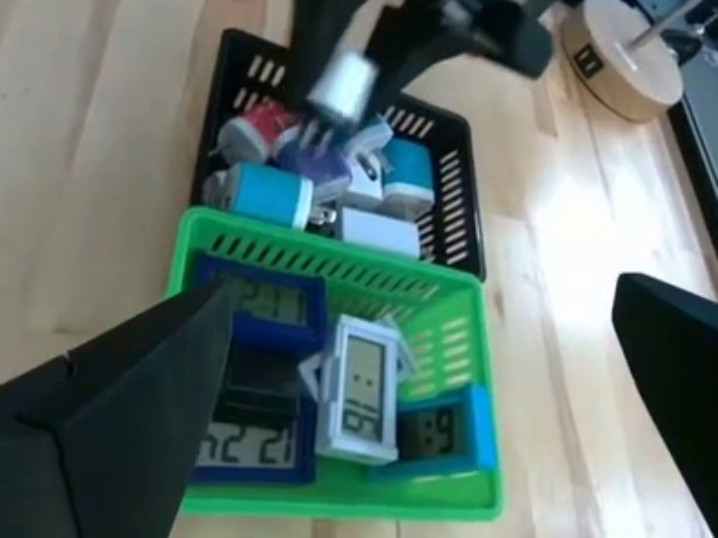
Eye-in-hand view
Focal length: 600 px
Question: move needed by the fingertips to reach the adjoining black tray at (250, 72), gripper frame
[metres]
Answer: left: 0.08 m / up: 0.01 m / forward: 0.23 m

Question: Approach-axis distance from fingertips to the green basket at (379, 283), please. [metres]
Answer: about 0.17 m

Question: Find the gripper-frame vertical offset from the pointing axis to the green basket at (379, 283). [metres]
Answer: down: 0.08 m

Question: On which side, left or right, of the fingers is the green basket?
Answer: left

